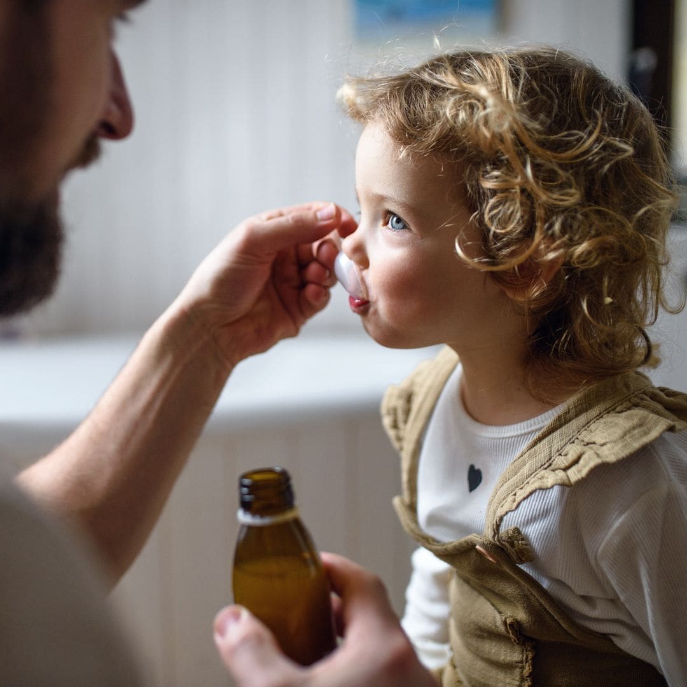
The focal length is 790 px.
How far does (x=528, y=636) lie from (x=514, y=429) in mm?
159

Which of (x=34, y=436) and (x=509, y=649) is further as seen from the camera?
(x=34, y=436)

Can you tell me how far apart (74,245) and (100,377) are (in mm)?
517

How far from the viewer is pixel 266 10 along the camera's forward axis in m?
2.28

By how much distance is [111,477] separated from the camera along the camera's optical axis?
0.67 m

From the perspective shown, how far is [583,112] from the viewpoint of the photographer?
582 millimetres

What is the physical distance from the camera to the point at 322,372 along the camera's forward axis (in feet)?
6.75

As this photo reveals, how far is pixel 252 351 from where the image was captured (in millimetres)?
806

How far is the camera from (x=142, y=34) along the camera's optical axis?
2432 millimetres

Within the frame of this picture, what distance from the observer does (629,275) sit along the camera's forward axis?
0.60 metres

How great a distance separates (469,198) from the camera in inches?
23.4

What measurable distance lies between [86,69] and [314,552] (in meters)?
0.37

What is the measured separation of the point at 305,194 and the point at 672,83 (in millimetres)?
1068

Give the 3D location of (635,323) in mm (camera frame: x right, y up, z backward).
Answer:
(225, 15, -607)

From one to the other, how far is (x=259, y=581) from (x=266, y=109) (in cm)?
204

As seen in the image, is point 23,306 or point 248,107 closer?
point 23,306

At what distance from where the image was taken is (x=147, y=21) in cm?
242

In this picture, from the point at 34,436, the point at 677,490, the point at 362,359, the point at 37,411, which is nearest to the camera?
the point at 677,490

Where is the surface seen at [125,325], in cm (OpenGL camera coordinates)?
(-71, 6, -258)

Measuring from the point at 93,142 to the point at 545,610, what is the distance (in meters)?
0.51

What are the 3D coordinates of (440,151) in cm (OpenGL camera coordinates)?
(7, 14, -59)

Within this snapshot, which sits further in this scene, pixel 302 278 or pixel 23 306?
pixel 302 278

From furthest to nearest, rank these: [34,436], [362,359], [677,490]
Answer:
[362,359]
[34,436]
[677,490]
